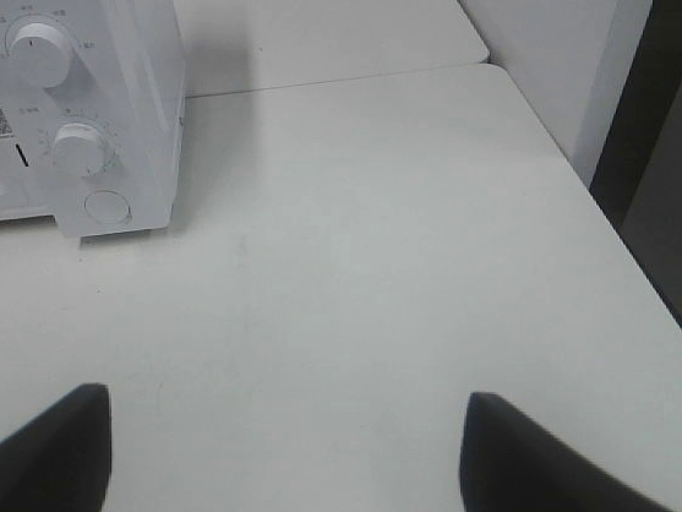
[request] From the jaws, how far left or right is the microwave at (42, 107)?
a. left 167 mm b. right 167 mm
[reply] a. left 167 mm
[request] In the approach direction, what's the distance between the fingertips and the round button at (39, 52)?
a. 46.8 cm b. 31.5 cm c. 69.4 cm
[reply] b. 31.5 cm
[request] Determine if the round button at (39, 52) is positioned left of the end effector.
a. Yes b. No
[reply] a. Yes
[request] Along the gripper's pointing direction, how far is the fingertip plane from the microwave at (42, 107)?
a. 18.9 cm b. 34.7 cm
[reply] b. 34.7 cm
